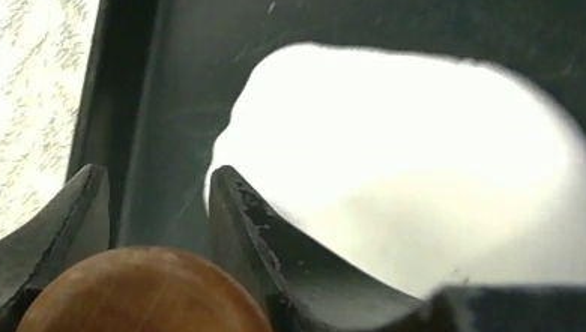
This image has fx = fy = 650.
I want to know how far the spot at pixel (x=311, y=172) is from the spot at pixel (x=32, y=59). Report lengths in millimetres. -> 165mm
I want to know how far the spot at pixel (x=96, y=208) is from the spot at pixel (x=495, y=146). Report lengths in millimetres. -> 131mm
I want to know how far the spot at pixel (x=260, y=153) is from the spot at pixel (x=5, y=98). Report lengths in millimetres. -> 150mm
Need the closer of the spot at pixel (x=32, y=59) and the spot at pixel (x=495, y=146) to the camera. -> The spot at pixel (x=495, y=146)
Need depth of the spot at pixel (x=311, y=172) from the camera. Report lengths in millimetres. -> 236mm
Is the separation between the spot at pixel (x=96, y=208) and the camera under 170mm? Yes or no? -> Yes
